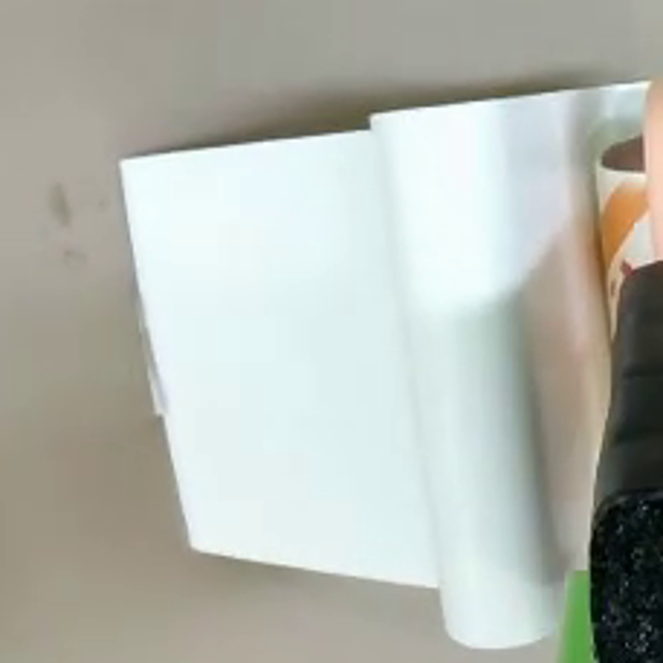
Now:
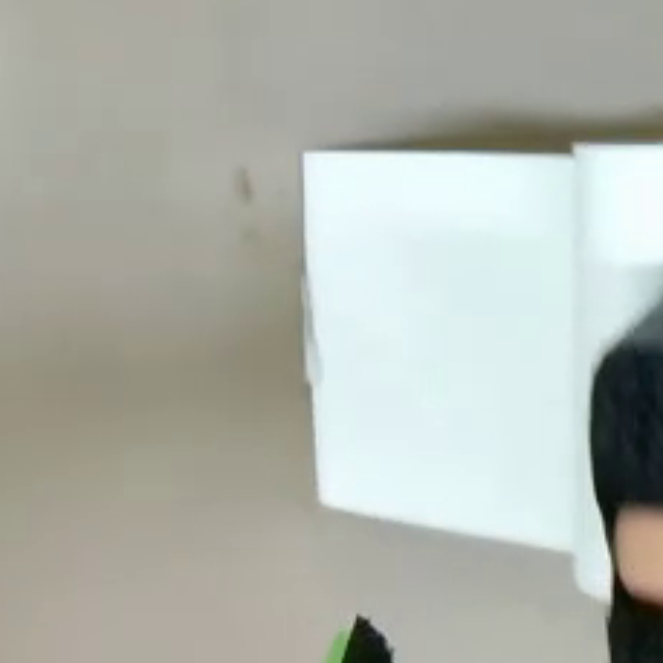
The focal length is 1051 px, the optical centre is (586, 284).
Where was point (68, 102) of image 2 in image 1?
out of view
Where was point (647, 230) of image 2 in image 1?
[460, 203]
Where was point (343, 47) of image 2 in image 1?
[154, 40]
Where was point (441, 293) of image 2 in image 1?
[270, 303]
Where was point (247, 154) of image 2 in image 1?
[62, 171]
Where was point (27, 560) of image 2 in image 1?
out of view
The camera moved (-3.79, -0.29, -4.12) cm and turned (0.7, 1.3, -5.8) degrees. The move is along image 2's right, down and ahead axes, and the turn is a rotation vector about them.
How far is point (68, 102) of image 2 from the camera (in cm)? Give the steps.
Match in image 1: out of view, so can't triangulate
Depth by eye ≈ 25.0 cm
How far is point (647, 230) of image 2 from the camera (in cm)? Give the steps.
Match in image 1: (460, 203)
Lens distortion: small
With the camera's turn undone = (460, 203) rotated by (-0.7, -1.3, 5.8) degrees = (444, 202)
Shift in x = 444 - 647 = -203 px
Pixels from centre = 444 - 586 = -142 px
Depth = (focal length · move right - pixels from centre · move ahead) / shift = (1051 · (-3.79) - (-142) · (-4.12)) / (-203) = (-3983.29 - 585.04) / (-203) = -4568.33 / (-203) = 22.5 cm
